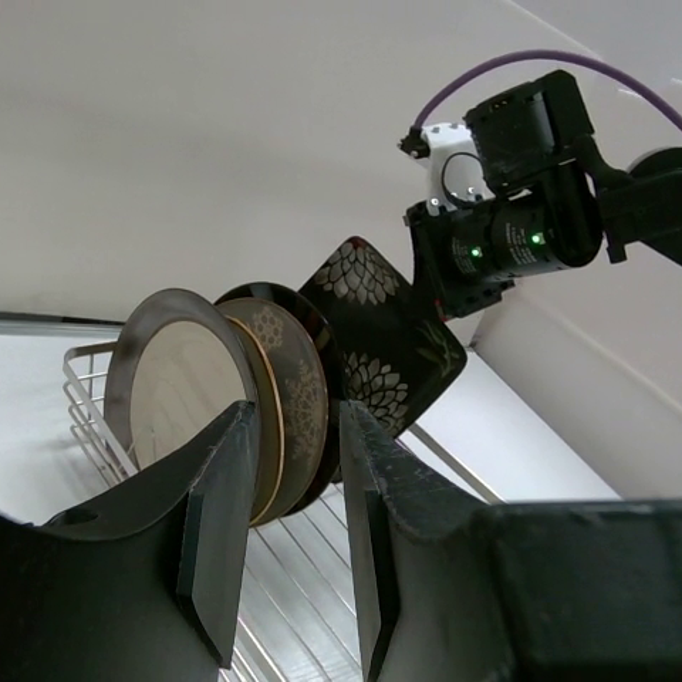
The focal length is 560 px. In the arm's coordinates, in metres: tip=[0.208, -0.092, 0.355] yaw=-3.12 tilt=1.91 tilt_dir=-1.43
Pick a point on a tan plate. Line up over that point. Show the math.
Tan plate: pixel (272, 458)
Going straight down, the gripper lands: below the image
Error right in the image ≈ 0.036 m
Error up in the image ≈ 0.203 m
Image right, in the arm's axes = (cos(yaw), sin(yaw)) = (cos(-3.12), sin(-3.12)) = (-1.000, -0.022)
Image up, in the arm's axes = (-sin(yaw), cos(yaw)) = (0.022, -1.000)
Move = error right · image right + error up · image up = 0.036 · (-1.000, -0.022) + 0.203 · (0.022, -1.000) = (-0.032, -0.204) m
Goal = tip + move = (0.208, -0.092) + (-0.032, -0.204) = (0.176, -0.296) m
Distance to move = √((-0.032)² + (-0.204)²) = 0.206 m
Lined up before moving (within 0.02 m)? 0.206 ≥ 0.02, so no
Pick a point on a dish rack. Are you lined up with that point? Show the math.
Dish rack: pixel (296, 635)
Going straight down, the gripper lands: below the image
Error right in the image ≈ 0.102 m
Error up in the image ≈ 0.158 m
Image right, in the arm's axes = (cos(yaw), sin(yaw)) = (cos(-3.12), sin(-3.12)) = (-1.000, -0.022)
Image up, in the arm's axes = (-sin(yaw), cos(yaw)) = (0.022, -1.000)
Move = error right · image right + error up · image up = 0.102 · (-1.000, -0.022) + 0.158 · (0.022, -1.000) = (-0.099, -0.160) m
Goal = tip + move = (0.208, -0.092) + (-0.099, -0.160) = (0.109, -0.252) m
Distance to move = √((-0.099)² + (-0.160)²) = 0.188 m
Lined up (within 0.02 m)? 0.188 ≥ 0.02, so no
